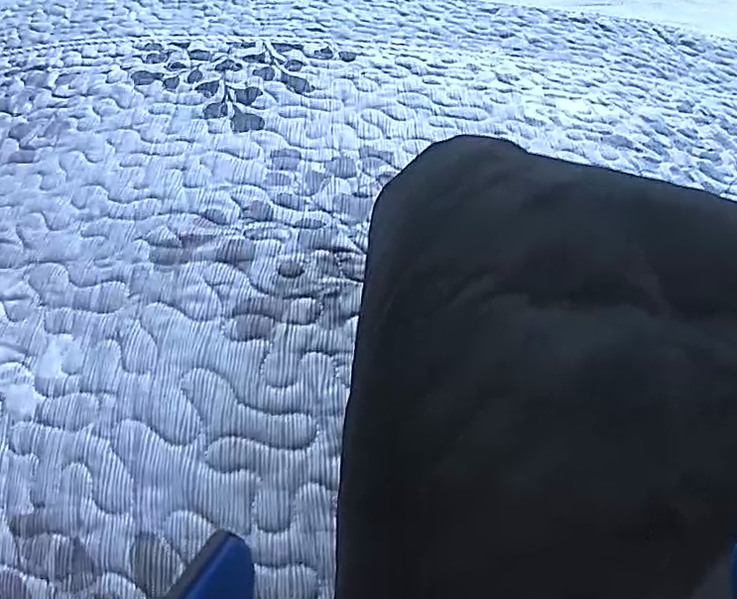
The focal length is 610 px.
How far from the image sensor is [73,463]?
222 millimetres

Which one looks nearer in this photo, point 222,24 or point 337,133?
point 337,133

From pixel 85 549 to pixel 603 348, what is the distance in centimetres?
19.7

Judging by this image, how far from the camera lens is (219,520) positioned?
21.3 centimetres

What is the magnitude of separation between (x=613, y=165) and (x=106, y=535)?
366 millimetres

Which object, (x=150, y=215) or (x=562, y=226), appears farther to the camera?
(x=150, y=215)

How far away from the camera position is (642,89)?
0.475m

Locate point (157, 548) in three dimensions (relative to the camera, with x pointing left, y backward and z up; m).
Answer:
(0.082, -0.203, -0.088)

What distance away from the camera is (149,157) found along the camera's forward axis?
0.358 metres

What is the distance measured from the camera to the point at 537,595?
13.4 cm

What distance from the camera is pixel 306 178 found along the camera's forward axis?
13.78 inches

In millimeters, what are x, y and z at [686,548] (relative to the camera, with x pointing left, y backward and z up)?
(-85, -138, -67)

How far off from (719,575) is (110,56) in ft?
1.730

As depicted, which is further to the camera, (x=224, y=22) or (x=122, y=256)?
(x=224, y=22)

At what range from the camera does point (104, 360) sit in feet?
0.842

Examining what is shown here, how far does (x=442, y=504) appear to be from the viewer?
0.150m

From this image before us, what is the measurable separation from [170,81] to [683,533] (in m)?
0.431

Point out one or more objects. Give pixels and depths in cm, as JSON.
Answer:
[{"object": "quilted bedspread", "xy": [43, 279], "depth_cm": 28.8}, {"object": "black pants", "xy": [588, 477], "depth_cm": 14.9}]
